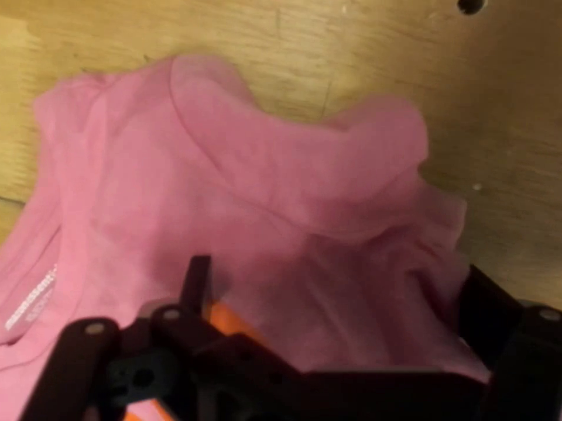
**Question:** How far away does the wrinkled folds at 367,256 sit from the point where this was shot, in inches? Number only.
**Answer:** 6.4

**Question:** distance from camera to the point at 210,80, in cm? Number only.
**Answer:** 15.4

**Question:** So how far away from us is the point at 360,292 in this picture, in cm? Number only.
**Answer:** 16.3

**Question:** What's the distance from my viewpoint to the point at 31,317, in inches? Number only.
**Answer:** 7.6

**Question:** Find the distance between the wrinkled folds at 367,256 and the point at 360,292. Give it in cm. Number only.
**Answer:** 1.4

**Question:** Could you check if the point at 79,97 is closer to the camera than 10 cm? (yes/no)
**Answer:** No.

